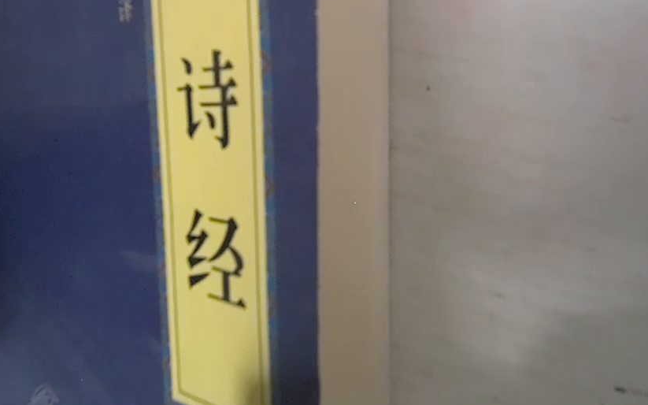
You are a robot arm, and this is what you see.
the surface at (503, 229) depth estimate - 107 millimeters
extra depth of the surface at (31, 106) over the surface at (182, 175) - 22 millimeters
depth to the surface at (599, 231) - 101 millimeters
measured depth of the surface at (156, 61) - 100 millimeters
distance camera to the surface at (109, 395) - 127 millimeters
